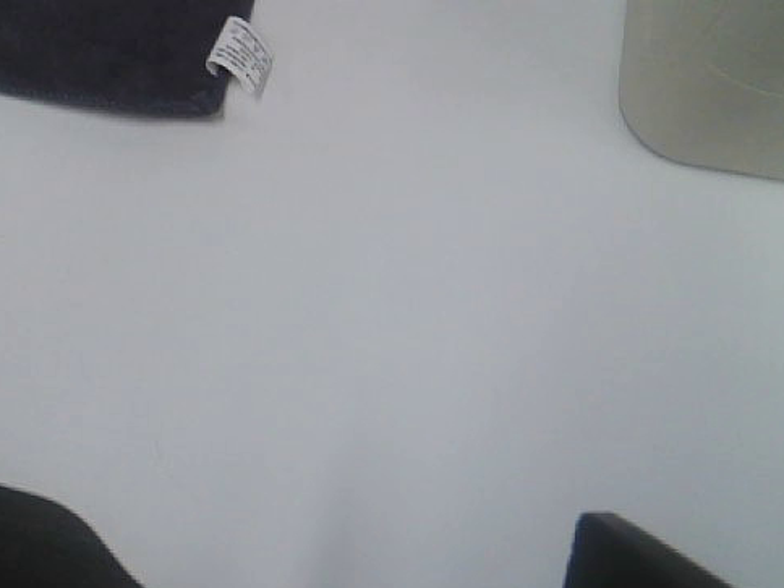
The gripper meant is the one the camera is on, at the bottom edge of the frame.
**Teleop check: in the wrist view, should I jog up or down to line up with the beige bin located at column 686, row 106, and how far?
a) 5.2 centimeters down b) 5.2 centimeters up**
b) 5.2 centimeters up

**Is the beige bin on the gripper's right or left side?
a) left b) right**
b) right

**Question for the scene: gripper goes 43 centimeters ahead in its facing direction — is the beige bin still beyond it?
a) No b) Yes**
a) No

